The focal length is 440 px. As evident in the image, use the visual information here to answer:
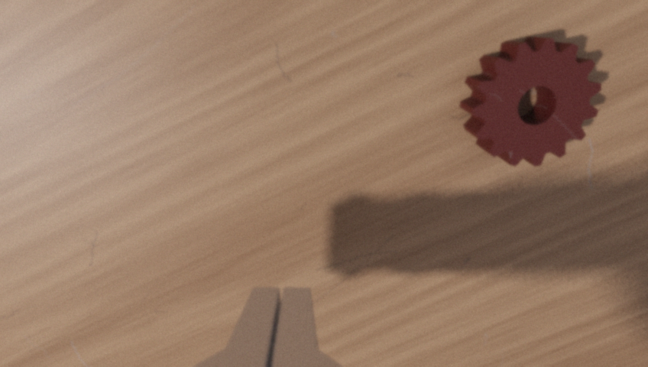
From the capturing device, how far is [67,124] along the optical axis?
96 millimetres

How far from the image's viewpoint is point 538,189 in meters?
0.106

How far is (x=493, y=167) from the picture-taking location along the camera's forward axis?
0.340 feet

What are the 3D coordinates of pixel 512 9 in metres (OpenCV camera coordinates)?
(0.039, -0.036, 0.091)

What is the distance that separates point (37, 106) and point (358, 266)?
8.2 cm

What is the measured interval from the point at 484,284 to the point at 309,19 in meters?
0.080

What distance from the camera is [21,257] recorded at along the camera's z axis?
0.351 ft

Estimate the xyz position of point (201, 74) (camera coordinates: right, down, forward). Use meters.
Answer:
(-0.026, -0.023, 0.093)

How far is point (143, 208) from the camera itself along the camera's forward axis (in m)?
0.104

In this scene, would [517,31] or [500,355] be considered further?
[500,355]

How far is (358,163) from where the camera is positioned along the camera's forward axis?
10.2cm

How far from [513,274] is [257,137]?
75 millimetres

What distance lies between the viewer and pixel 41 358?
118 millimetres

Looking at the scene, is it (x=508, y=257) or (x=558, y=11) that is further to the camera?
(x=508, y=257)

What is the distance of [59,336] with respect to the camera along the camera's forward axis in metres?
0.116

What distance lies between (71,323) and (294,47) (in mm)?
91

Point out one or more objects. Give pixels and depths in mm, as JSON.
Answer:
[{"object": "gear", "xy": [549, 107], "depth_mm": 93}]
